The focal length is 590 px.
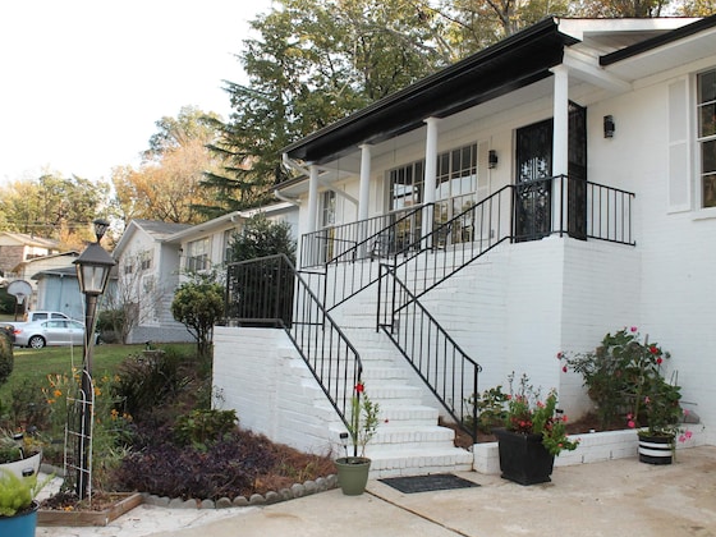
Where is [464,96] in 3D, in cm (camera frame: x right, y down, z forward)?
(167, -268, 916)

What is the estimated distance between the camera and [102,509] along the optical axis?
4332mm

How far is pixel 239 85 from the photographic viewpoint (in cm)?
2748

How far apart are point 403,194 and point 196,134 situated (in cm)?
3547

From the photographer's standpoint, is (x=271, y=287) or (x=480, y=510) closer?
(x=480, y=510)

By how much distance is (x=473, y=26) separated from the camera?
20.4 metres

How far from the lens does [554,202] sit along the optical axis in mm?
7683

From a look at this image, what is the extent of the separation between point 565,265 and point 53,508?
5.85 m

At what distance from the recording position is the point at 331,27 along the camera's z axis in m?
24.1

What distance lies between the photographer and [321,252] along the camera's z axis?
45.8 feet

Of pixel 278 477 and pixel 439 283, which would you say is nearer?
pixel 278 477

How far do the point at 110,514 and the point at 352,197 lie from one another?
34.2ft

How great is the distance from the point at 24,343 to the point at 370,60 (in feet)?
55.9

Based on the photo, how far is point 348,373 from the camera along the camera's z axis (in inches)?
268

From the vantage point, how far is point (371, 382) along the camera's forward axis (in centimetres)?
665

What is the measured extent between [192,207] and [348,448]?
91.7ft

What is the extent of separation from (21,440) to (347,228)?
908 centimetres

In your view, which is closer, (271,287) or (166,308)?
(271,287)

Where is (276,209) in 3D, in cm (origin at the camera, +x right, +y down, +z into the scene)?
(-275, -202, 2005)

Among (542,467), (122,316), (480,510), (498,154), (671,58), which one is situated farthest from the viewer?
(122,316)

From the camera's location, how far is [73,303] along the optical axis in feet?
114

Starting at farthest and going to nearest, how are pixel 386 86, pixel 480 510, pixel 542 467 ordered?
pixel 386 86
pixel 542 467
pixel 480 510

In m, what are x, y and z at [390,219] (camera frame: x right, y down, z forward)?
(0.70, -1.05, 12.52)
